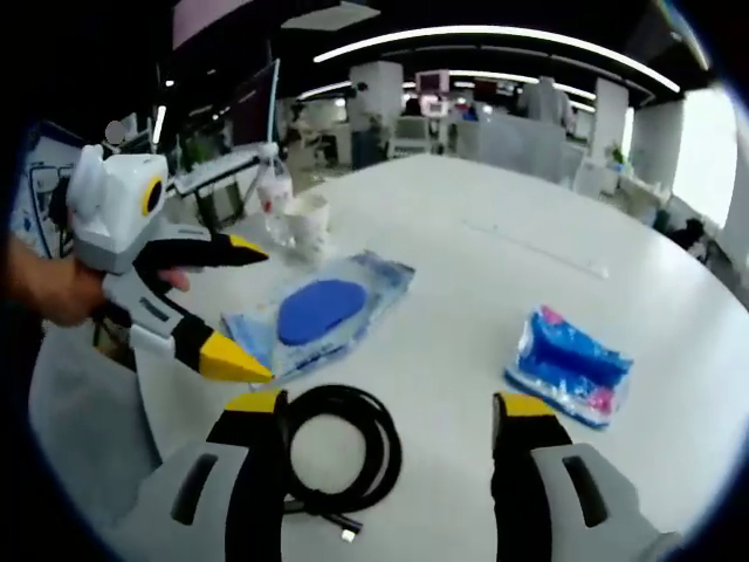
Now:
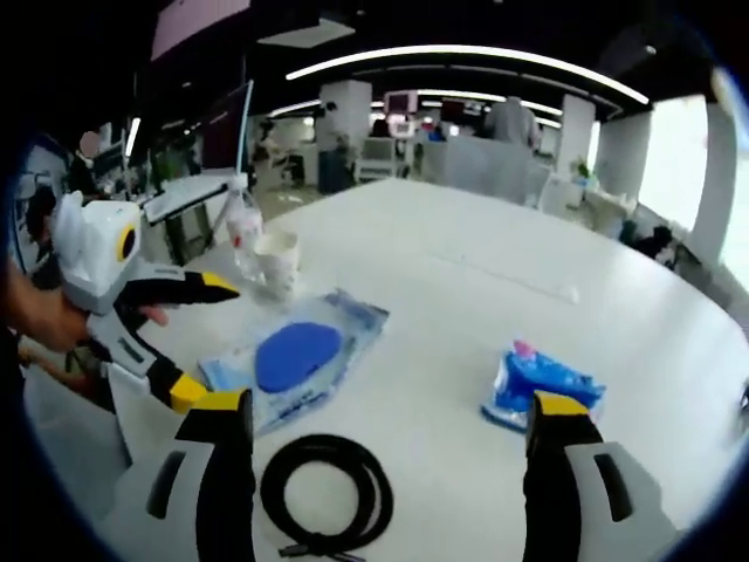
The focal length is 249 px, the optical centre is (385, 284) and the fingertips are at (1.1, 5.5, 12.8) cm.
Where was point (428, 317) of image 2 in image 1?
[456, 280]
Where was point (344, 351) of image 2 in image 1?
[368, 307]
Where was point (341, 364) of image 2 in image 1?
[364, 319]
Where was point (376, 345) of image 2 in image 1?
[401, 304]
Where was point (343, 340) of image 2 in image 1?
[368, 296]
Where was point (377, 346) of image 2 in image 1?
[402, 304]
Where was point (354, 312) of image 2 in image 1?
[381, 270]
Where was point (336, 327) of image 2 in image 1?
[362, 284]
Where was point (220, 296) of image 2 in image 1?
[248, 259]
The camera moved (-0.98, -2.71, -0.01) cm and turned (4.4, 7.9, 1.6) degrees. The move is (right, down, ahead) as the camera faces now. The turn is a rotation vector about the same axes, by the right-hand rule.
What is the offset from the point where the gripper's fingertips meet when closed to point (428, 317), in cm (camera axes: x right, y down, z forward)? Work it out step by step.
In image 1: (456, 280)
Lens distortion: too large to triangulate
Depth by eye ≈ 32.5 cm
Right of the camera ≈ 5.8 cm
Down from the camera ≈ 4.4 cm
From the fingertips = (right, down, depth) − fingertips = (5.8, 4.4, 32.5) − (1.1, 5.5, 12.8) = (4.7, -1.1, 19.7) cm
If I closed now, would that point be between the fingertips? no
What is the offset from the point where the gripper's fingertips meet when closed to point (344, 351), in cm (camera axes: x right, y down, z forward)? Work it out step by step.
In image 1: (368, 307)
Lens distortion: too large to triangulate
Depth by eye ≈ 26.6 cm
Right of the camera ≈ -4.5 cm
Down from the camera ≈ 7.4 cm
From the fingertips = (right, down, depth) − fingertips = (-4.5, 7.4, 26.6) − (1.1, 5.5, 12.8) = (-5.6, 1.9, 13.8) cm
If I closed now, would that point be between the fingertips? no
